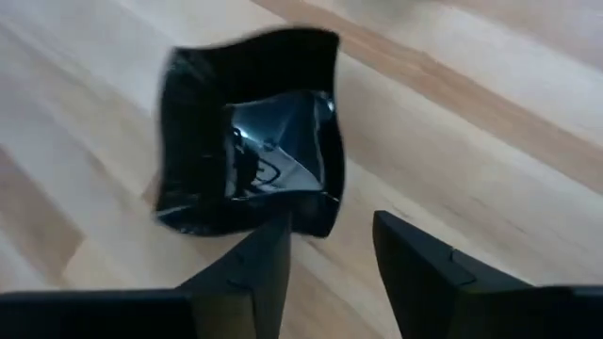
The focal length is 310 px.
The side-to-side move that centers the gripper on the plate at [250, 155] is 4 cm to the left.
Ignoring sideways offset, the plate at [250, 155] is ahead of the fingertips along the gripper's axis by 5 cm.
